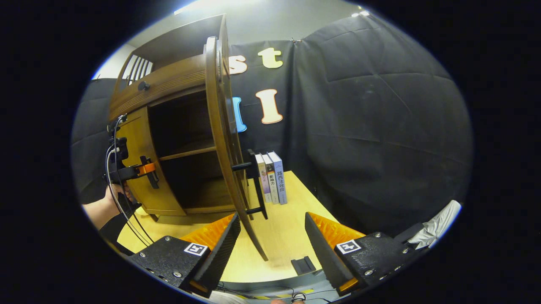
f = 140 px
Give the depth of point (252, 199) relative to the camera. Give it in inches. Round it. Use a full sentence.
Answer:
The estimated depth of point (252, 199) from the camera is 26 inches.
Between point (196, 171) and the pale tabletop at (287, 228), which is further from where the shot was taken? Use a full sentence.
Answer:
Of the pale tabletop at (287, 228) and point (196, 171), the one farther from the camera is point (196, 171).
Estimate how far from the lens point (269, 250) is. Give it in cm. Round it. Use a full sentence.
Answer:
The distance between the lens and point (269, 250) is 34 centimeters.
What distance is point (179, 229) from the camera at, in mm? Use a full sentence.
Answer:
The distance between the lens and point (179, 229) is 437 millimeters.
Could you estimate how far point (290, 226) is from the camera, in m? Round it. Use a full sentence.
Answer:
In camera coordinates, point (290, 226) has a depth of 0.44 meters.
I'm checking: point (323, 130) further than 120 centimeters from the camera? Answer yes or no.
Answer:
no
